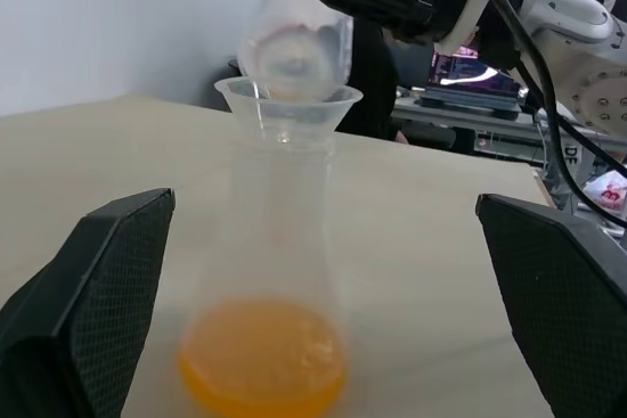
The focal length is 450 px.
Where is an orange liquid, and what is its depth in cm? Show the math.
Position in the image: (288, 382)
Endpoints: (179, 364), (344, 364)
Size in the image = 344 - 179 = 165 px
Actual size ≈ 8.9 cm
Distance from the camera = focal length * actual size / size in the image = 450 * 8.9 / 165 = 24.3 cm
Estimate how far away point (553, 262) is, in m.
0.07
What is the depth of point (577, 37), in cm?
25.8
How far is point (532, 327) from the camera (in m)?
0.08
